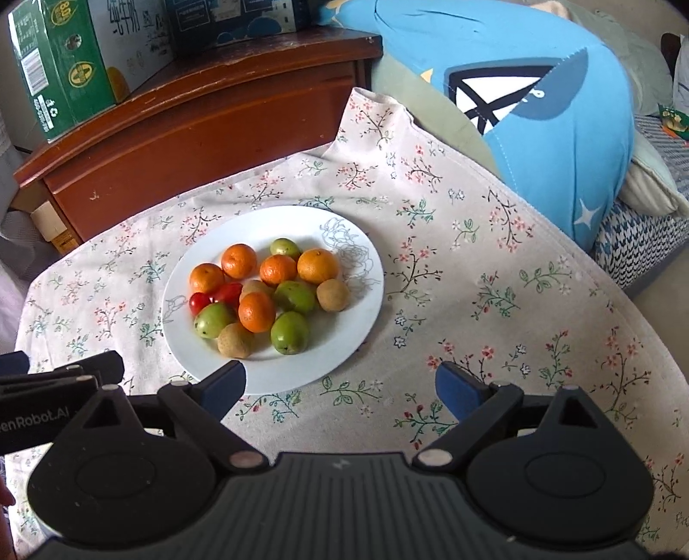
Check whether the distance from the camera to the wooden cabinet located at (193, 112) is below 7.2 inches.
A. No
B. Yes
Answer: A. No
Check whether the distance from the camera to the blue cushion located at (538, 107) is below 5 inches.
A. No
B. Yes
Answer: A. No
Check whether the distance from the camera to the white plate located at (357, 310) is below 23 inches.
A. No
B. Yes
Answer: B. Yes
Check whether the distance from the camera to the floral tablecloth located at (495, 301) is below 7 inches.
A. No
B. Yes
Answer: A. No
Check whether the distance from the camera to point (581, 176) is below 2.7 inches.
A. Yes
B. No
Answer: B. No
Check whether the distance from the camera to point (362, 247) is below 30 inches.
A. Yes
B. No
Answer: A. Yes
